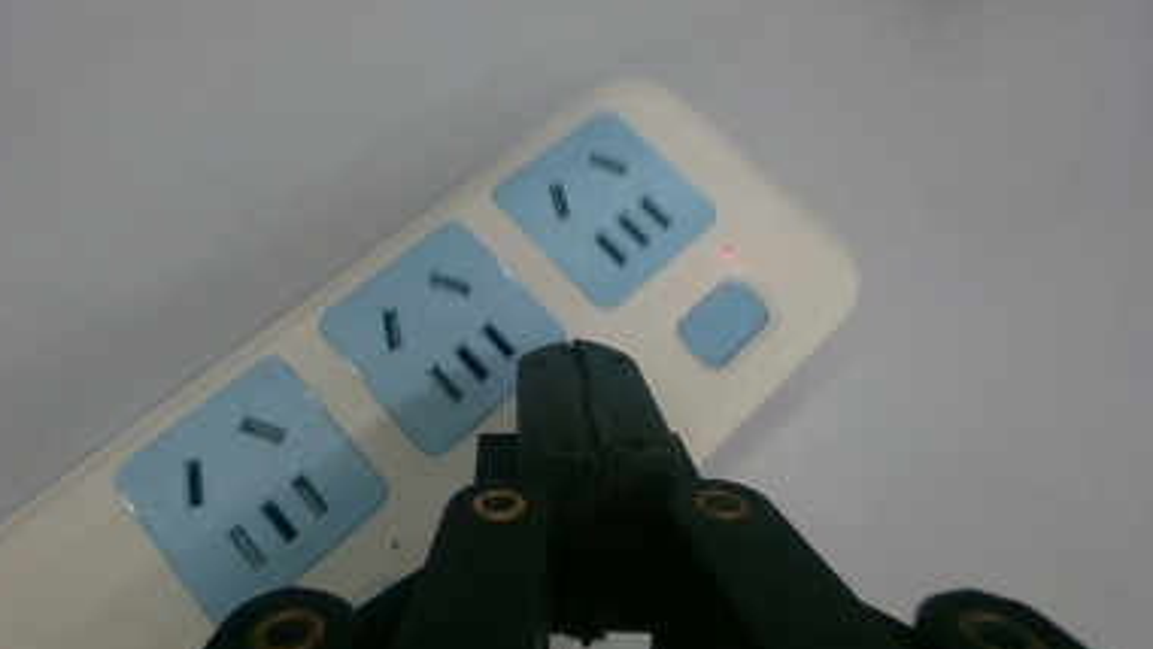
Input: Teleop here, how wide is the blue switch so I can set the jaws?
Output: 1.2cm.
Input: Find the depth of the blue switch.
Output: 12.5cm.
